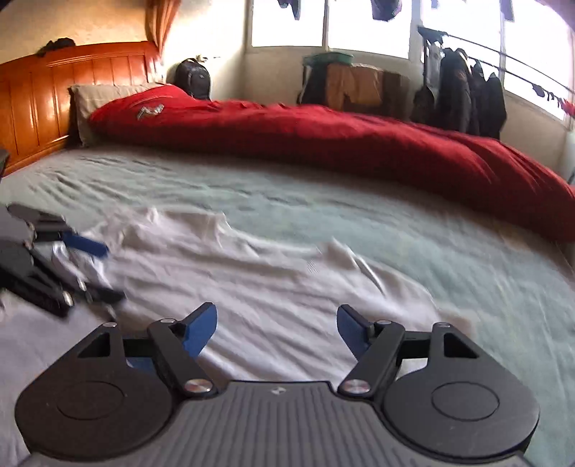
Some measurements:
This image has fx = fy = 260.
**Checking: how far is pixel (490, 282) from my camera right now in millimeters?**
273 millimeters

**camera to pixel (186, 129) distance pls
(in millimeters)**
684 millimeters

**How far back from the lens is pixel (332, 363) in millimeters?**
169 millimeters

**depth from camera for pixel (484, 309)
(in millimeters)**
233 millimeters

